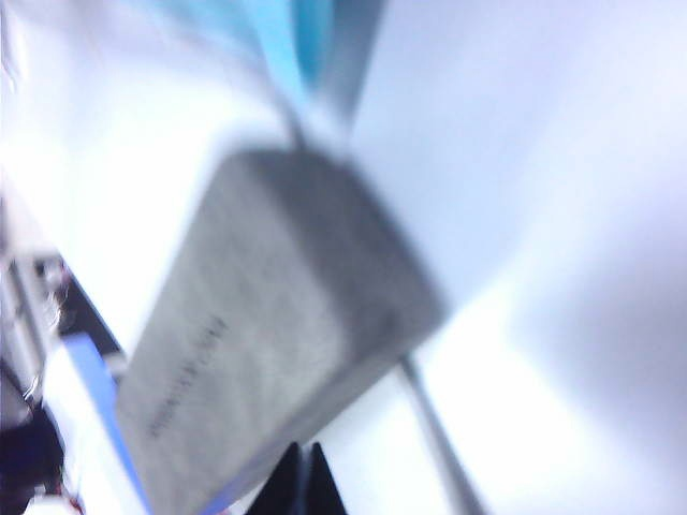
The camera sees the spot at pixel (243, 187) at a depth of 4.5 inches.
The spot at pixel (334, 122) has a depth from the camera of 5.6 inches.
Of the spot at pixel (322, 403) and the spot at pixel (75, 78), the one in front from the camera's view is the spot at pixel (322, 403).
Looking at the spot at pixel (585, 315) and the spot at pixel (492, 457), the camera sits closer to the spot at pixel (585, 315).
The picture puts the spot at pixel (537, 452) at a depth of 4.6 inches.
